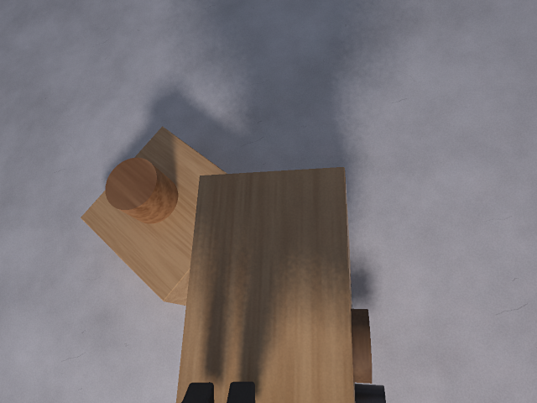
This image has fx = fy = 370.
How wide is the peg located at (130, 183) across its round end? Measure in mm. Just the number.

34

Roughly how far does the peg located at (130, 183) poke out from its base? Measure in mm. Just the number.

29

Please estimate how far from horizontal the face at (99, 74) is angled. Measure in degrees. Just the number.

0

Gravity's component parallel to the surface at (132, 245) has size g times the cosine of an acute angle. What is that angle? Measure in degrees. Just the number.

90

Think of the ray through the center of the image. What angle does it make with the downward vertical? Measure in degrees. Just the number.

23

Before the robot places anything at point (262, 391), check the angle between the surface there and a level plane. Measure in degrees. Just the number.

0

